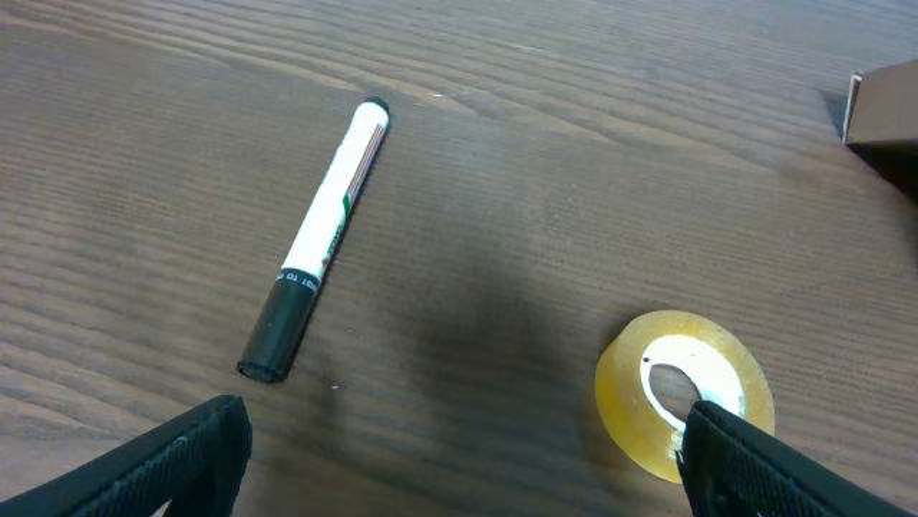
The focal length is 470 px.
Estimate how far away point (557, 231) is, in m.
0.208
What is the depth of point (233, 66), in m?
0.248
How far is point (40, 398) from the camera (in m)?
0.151
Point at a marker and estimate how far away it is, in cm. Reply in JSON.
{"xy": [266, 361], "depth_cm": 15.5}
